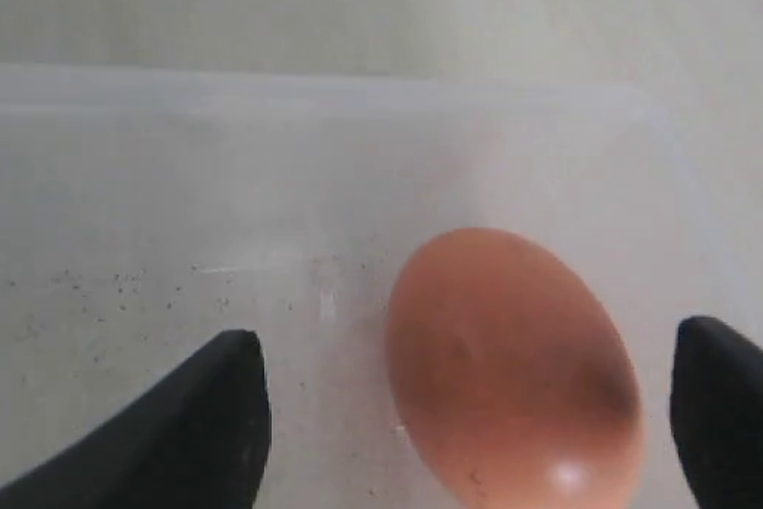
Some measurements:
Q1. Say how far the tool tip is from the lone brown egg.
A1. 0.3 inches

